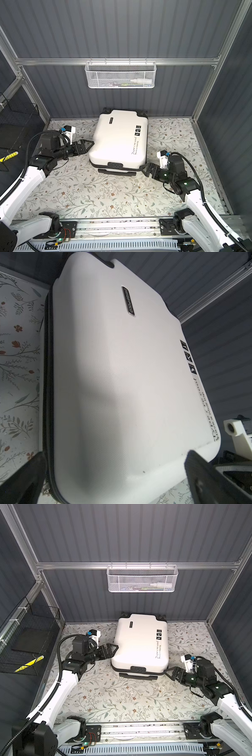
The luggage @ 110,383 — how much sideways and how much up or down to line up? 0.4 cm to the left; 2.0 cm up.
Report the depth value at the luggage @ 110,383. 14.2 cm.
